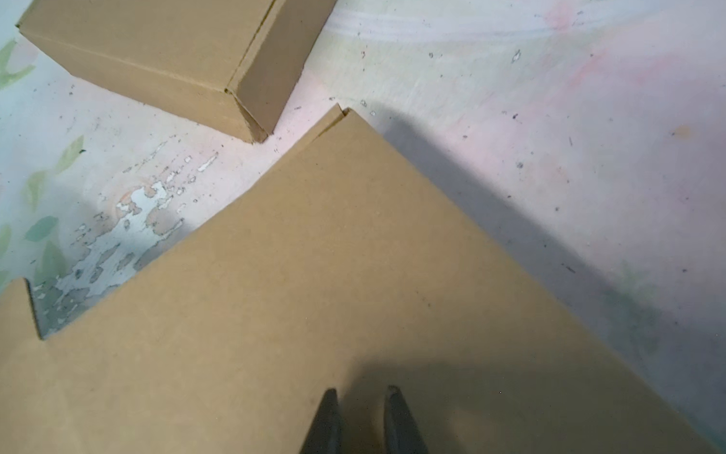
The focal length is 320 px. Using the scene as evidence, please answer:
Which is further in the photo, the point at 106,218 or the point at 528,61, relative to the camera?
the point at 106,218

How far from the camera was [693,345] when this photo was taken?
0.134m

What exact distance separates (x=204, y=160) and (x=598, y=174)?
0.735ft

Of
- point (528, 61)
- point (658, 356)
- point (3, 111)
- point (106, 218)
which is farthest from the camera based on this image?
point (3, 111)

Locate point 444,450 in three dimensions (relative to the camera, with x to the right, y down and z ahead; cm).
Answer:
(2.3, 5.9, 9.5)

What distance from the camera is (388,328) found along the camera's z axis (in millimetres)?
109

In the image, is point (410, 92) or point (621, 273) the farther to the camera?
point (410, 92)

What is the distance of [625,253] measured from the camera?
0.147 metres

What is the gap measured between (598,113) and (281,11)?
0.571ft

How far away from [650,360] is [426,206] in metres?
0.109

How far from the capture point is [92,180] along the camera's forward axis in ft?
0.746

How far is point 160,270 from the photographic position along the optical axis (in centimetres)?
12.3

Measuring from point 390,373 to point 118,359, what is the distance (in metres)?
0.093

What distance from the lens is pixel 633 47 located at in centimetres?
17.1

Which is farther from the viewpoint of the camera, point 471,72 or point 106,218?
point 106,218

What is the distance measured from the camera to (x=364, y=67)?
20.2 centimetres

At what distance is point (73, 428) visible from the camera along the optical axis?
0.103 metres

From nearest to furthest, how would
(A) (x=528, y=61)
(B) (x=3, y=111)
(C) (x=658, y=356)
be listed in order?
(C) (x=658, y=356)
(A) (x=528, y=61)
(B) (x=3, y=111)

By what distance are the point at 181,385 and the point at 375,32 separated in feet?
0.676

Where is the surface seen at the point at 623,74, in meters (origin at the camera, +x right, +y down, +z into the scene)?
(0.134, -0.074, 0.168)

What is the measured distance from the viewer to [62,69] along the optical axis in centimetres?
26.8

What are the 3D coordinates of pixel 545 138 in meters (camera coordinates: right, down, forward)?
(0.094, -0.043, 0.168)

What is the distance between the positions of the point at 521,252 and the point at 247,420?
131 millimetres
